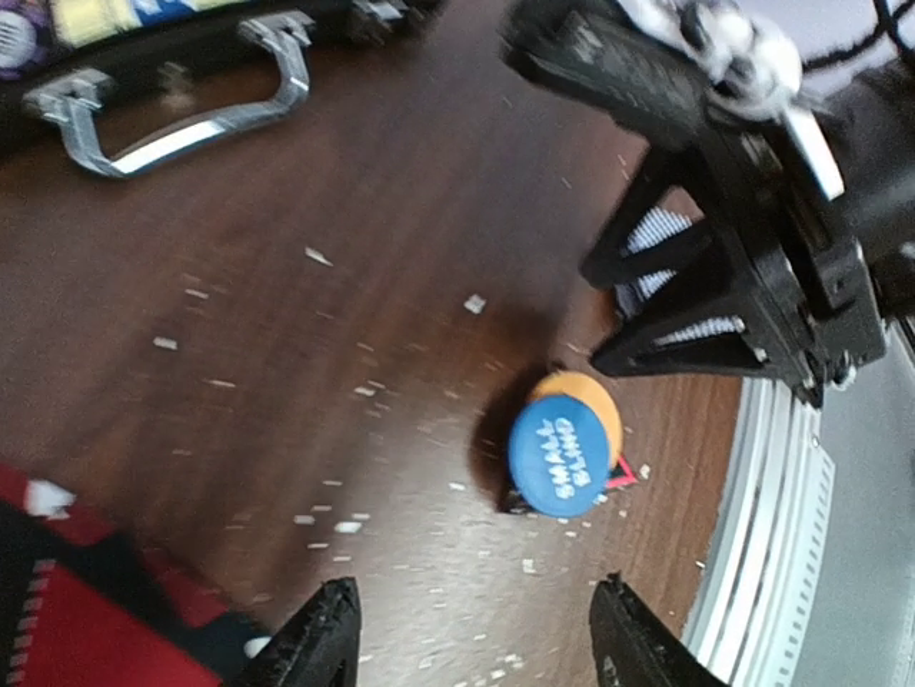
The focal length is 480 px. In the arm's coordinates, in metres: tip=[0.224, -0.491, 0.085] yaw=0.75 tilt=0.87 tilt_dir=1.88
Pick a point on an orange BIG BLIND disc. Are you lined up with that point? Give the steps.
Orange BIG BLIND disc: at (576, 385)
Going straight down, the gripper lands at: (381, 567)
Error right in the image ≈ 0.076 m
Error up in the image ≈ 0.073 m
Image right, in the arm's axes = (cos(yaw), sin(yaw)) = (cos(0.75), sin(0.75)) = (0.732, 0.682)
Image up, in the arm's axes = (-sin(yaw), cos(yaw)) = (-0.682, 0.732)
Move = error right × image right + error up × image up = 0.076 × (0.732, 0.682) + 0.073 × (-0.682, 0.732) = (0.006, 0.105) m
Target = tip + move = (0.224, -0.491) + (0.006, 0.105) = (0.230, -0.386) m
Distance to move = √(0.006² + 0.105²) = 0.105 m
Lined up (within 0.02 m)? 0.105 ≥ 0.02, so no
